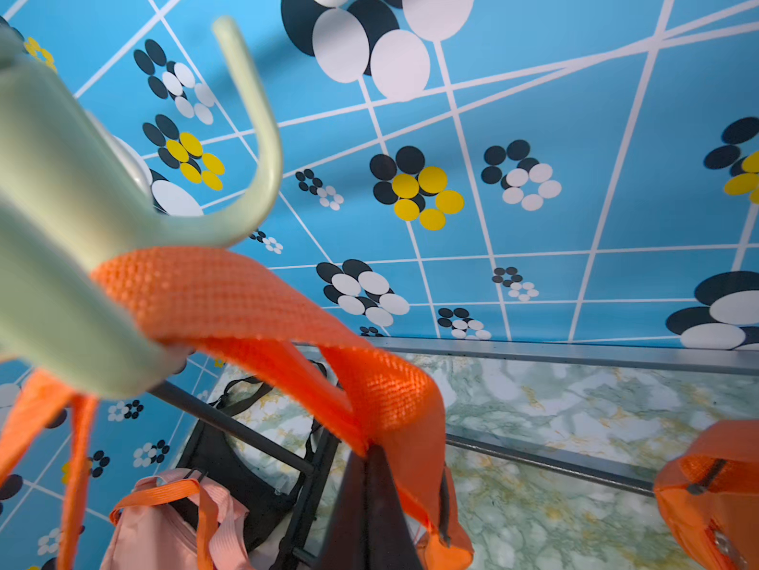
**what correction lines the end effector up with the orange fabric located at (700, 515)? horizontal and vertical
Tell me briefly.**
0.216 m to the right and 0.125 m down, roughly.

